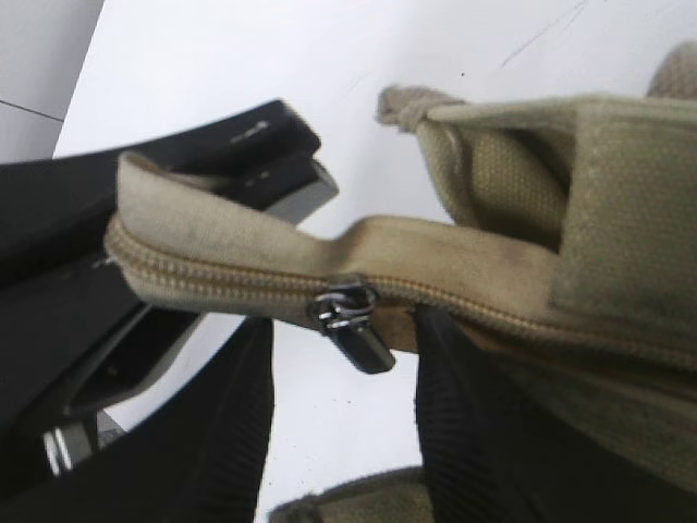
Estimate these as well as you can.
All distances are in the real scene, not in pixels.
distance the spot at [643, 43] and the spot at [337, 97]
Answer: approximately 16.3 cm
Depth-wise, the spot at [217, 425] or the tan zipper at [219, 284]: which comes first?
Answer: the spot at [217, 425]
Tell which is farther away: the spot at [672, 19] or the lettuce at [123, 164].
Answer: can't see any lettuce
